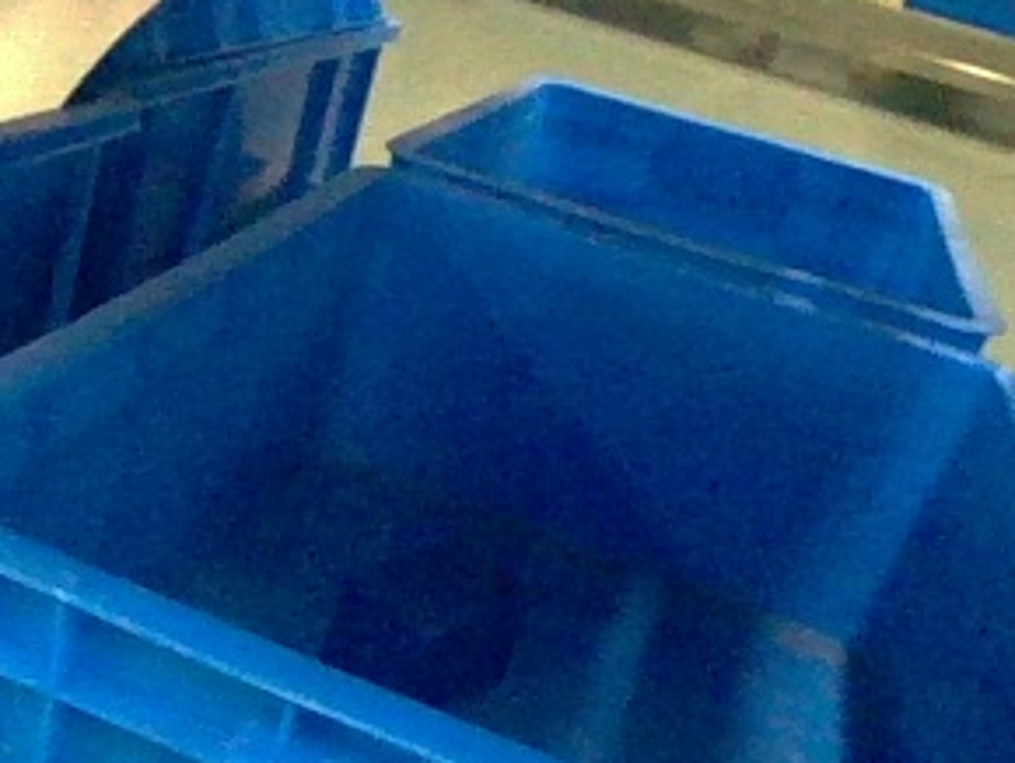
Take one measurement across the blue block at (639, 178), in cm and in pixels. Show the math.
True size ≈ 32.1 cm
Opposite edges: (440, 121), (982, 276)
Size in the image = √((982 - 440)² + (276 - 121)²) = 564 px
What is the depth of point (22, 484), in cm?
39.0
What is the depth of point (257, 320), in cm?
55.9
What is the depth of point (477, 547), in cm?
68.8
